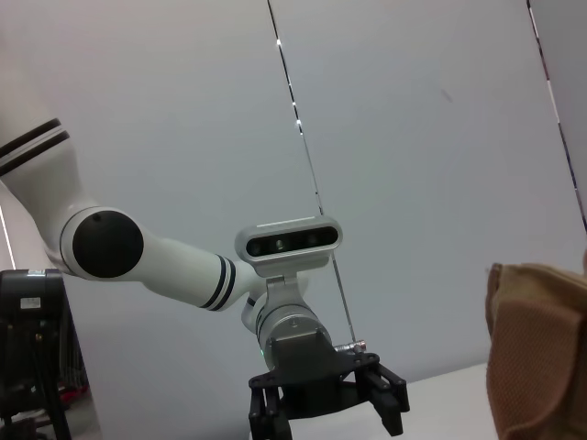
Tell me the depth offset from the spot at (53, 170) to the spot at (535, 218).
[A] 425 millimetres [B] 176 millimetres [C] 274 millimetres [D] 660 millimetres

A

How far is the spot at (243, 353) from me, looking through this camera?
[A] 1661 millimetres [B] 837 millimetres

B

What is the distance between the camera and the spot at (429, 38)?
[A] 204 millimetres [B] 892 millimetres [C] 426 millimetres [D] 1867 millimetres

B

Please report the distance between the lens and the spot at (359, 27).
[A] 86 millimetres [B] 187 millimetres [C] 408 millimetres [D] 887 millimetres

D

